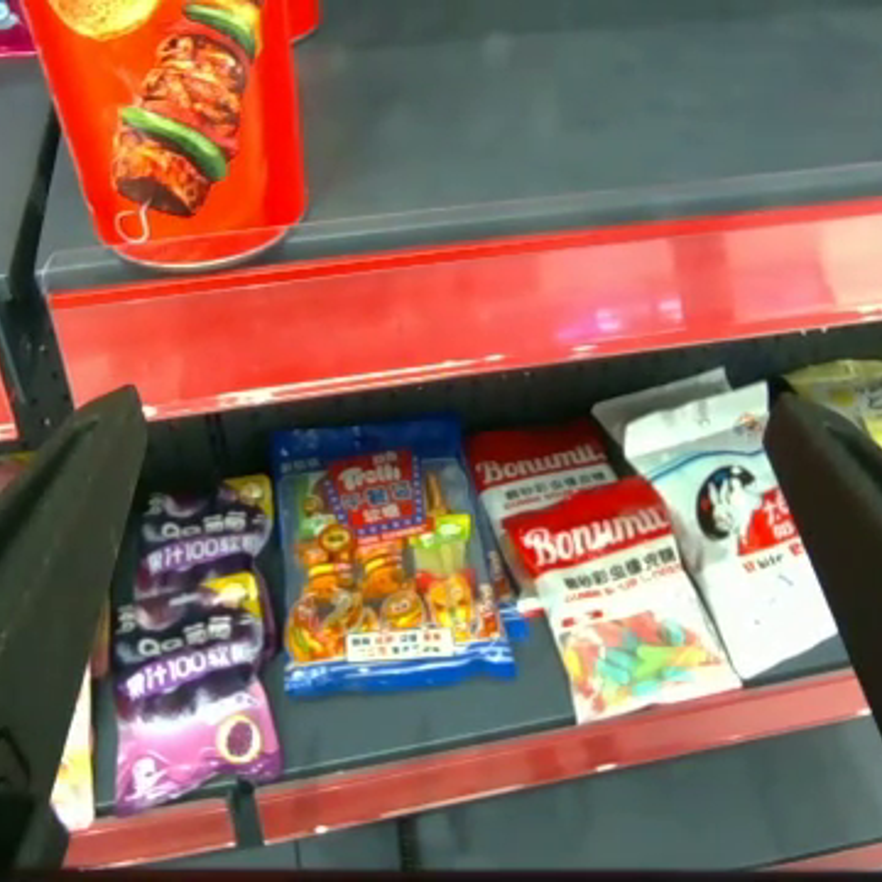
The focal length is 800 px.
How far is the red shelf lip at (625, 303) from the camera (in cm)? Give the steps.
Physical size ≈ 3.9 cm
Edge pixels: (616, 226), (631, 350)
Size in the image = √((631 − 616)² + (350 − 226)²) = 125 px
Distance = focal length × physical size / size in the image = 800 × 3.9 / 125 = 25.0 cm
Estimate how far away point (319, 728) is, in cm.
55.4
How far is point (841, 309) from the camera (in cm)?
25.7
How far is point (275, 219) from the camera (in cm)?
22.4
